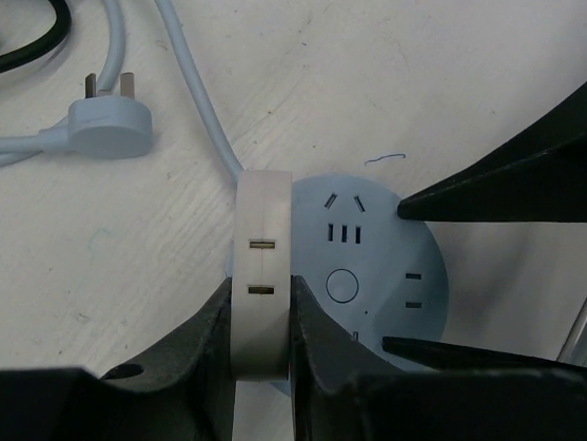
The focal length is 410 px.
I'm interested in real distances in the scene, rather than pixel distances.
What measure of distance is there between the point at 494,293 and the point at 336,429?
7.70 inches

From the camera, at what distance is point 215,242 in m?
0.203

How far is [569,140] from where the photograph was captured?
0.116 m

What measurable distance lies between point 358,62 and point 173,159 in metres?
0.116

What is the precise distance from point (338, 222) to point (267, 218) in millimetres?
69

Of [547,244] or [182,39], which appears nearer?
[182,39]

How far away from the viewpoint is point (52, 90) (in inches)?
8.02

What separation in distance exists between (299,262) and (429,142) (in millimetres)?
109

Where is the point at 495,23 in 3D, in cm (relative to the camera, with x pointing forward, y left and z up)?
(24.8, -12.4, 12.0)

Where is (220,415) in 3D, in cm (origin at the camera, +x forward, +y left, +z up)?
(10.1, 1.8, -4.8)

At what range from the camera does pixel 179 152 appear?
20.8 cm

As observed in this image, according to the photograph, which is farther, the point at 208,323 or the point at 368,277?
the point at 368,277

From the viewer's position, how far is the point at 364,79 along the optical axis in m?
0.229

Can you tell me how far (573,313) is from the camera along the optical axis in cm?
22.2

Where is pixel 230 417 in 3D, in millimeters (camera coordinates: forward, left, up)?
(121, 19, -58)

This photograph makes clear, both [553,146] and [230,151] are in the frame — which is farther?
[230,151]

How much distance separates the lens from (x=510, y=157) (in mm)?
135

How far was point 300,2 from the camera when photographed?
0.761 feet

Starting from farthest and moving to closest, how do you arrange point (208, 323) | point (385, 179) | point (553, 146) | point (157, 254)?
point (385, 179), point (157, 254), point (553, 146), point (208, 323)

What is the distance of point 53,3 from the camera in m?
0.206

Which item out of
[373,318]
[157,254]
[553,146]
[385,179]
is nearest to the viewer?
[553,146]

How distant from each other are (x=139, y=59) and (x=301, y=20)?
92 mm

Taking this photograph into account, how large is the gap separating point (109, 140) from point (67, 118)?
0.019 m
